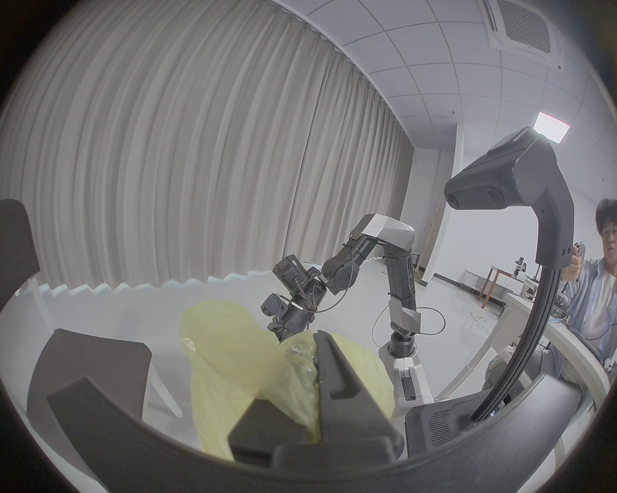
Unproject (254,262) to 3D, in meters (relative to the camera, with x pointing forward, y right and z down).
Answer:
(1.625, -0.552, 0.156)

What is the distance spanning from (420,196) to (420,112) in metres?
1.823

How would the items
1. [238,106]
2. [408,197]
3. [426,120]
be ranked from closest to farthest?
1. [238,106]
2. [426,120]
3. [408,197]

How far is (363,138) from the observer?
2.088 meters

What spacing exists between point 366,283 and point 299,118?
2095 mm

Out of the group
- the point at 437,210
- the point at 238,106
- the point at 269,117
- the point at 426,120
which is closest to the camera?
the point at 238,106

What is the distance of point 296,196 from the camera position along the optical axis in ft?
5.507

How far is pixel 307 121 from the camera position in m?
1.443

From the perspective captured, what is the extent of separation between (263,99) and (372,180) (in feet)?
6.606

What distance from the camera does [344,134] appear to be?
6.056ft

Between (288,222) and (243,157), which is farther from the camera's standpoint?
(288,222)

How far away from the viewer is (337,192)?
79.76 inches

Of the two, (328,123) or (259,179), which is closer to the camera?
(259,179)

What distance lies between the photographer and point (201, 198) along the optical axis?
1084 mm

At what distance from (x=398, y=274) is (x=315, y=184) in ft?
5.214

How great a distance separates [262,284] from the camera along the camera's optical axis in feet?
5.077

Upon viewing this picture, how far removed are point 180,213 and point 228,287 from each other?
721 millimetres

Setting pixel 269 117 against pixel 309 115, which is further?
pixel 309 115

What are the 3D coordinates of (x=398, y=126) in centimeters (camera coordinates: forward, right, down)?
(268.4, 184.0, -248.9)

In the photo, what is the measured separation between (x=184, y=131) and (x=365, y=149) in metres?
2.259

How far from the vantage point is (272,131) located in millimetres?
1241

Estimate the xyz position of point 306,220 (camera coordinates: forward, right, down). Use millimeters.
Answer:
(1866, -33, -307)

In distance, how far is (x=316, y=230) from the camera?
202.2 cm
